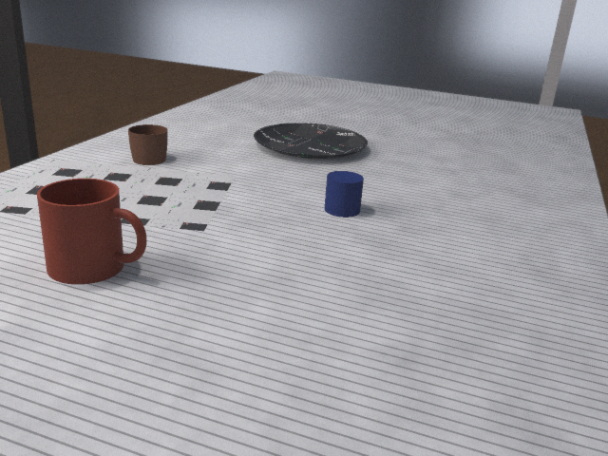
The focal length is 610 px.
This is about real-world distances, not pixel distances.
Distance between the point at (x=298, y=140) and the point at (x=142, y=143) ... 30.9 centimetres
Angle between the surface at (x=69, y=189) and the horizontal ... 90 degrees
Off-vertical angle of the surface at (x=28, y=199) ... 90 degrees
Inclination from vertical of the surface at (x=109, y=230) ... 0 degrees
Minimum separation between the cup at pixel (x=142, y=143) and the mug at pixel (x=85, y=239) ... 29.5 centimetres
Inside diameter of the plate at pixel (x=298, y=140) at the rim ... 20.0 centimetres
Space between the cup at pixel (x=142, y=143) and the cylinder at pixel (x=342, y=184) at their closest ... 29.2 centimetres
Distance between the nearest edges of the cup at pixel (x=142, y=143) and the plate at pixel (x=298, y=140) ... 16.0 centimetres
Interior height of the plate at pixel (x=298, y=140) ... 1.4 centimetres
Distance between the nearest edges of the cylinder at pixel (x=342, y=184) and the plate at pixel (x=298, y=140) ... 16.8 centimetres
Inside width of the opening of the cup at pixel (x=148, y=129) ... 5.8 centimetres
